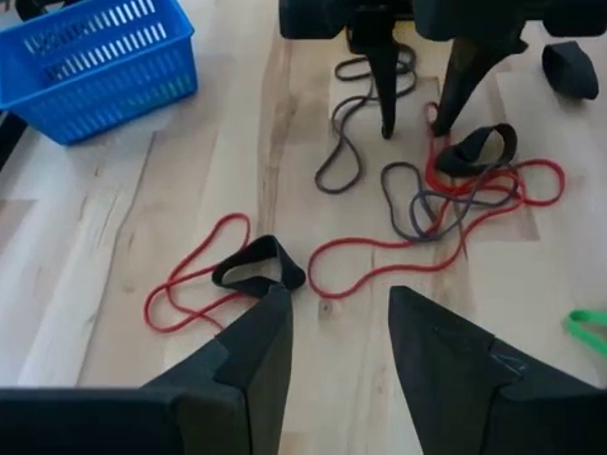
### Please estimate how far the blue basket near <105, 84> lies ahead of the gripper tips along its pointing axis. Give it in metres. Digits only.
0.23

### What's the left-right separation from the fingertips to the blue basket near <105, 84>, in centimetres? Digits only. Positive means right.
-16

